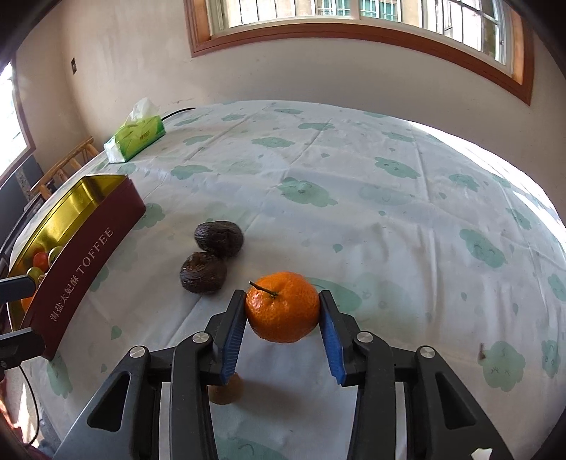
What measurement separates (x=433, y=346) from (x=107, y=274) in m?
0.289

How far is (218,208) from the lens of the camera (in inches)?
8.45

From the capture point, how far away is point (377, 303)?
13.7 cm

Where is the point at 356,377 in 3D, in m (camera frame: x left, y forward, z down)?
(-0.027, 0.064, 0.049)

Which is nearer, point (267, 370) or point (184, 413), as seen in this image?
point (184, 413)

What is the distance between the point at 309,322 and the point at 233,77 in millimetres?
1065

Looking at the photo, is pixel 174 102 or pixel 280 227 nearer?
pixel 280 227

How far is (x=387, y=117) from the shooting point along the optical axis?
0.394 m

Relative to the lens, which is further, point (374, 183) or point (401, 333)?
point (374, 183)

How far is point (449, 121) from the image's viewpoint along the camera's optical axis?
21.40 inches

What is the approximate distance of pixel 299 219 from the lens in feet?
0.640

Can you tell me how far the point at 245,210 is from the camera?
20.9 cm

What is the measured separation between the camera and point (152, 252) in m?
0.182

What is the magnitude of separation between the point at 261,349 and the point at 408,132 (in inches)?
17.56

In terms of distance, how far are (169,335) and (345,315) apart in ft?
0.392

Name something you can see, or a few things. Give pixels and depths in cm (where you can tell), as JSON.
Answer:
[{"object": "small brown fruit", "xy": [226, 388]}, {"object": "orange mandarin", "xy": [283, 306], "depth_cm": 9.5}, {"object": "round table", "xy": [353, 197], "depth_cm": 21.1}]

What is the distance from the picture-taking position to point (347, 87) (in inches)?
25.46

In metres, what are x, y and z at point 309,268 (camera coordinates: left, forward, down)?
(-0.021, 0.161, 0.021)
